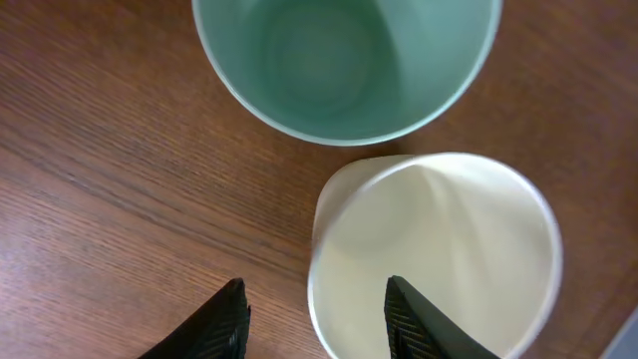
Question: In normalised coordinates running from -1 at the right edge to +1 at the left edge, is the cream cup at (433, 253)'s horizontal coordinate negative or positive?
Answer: Negative

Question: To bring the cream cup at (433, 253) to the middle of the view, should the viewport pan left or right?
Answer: Right

